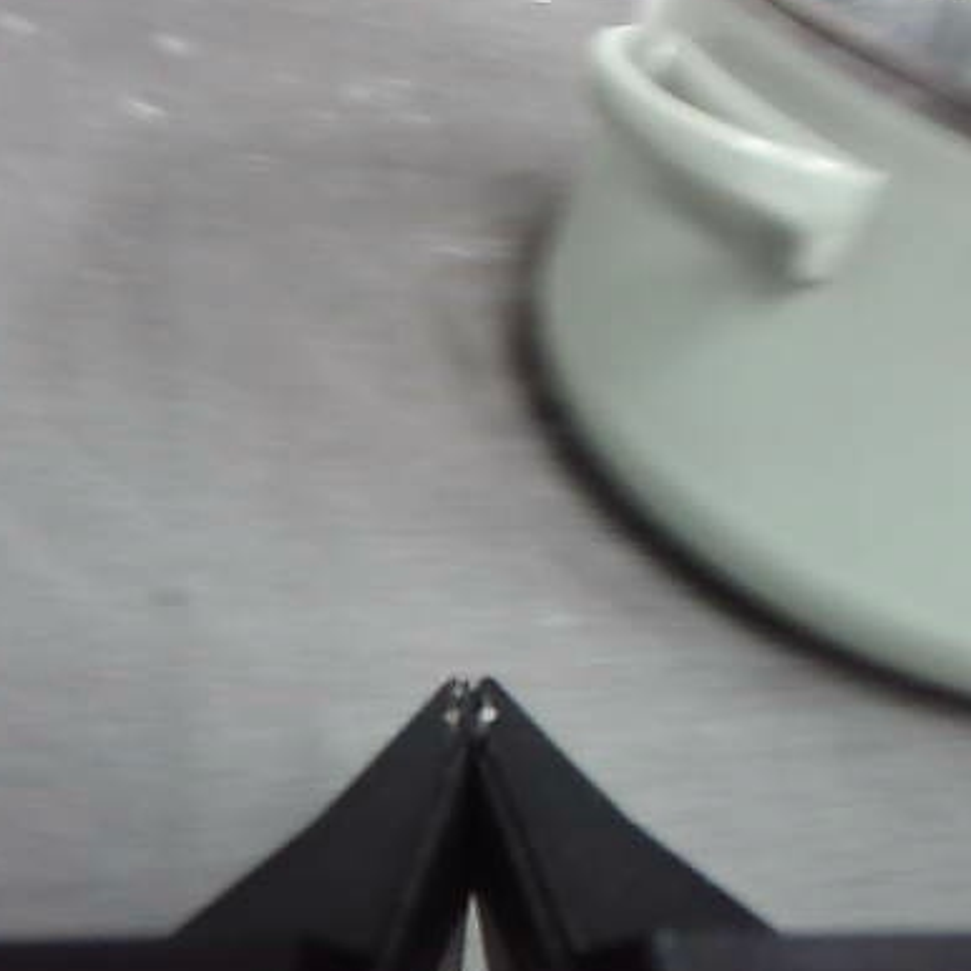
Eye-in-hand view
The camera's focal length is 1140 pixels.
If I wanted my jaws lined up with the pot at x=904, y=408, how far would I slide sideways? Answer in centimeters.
9.1 cm right, approximately.
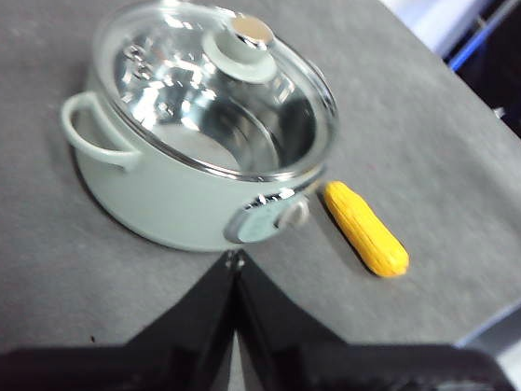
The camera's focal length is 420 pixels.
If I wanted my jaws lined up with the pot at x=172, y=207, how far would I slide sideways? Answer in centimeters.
5.1 cm left, approximately.
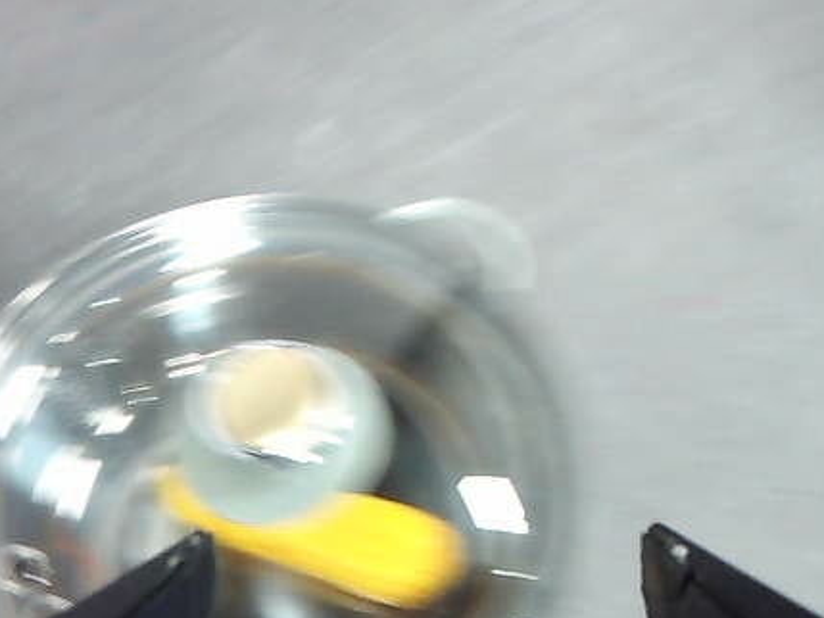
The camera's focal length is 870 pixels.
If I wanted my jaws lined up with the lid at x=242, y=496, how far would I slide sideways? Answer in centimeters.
6.4 cm left, approximately.
